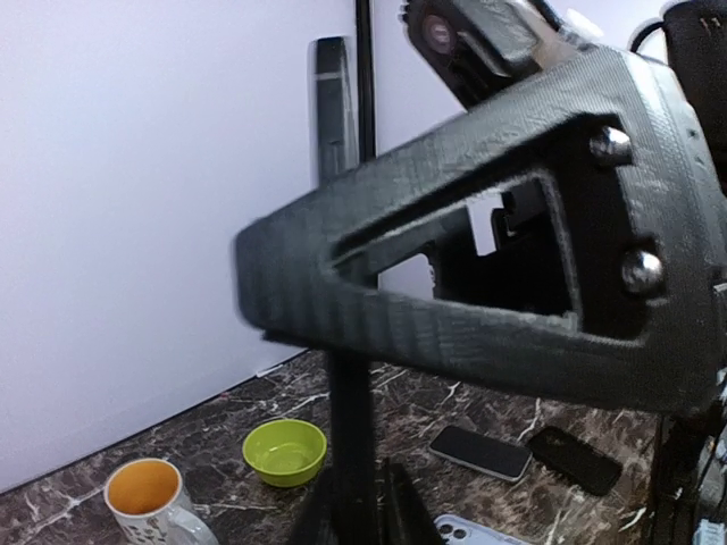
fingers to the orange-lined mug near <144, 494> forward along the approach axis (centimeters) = 15.5
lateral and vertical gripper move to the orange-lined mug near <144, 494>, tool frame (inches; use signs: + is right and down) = -9.5, 11.2
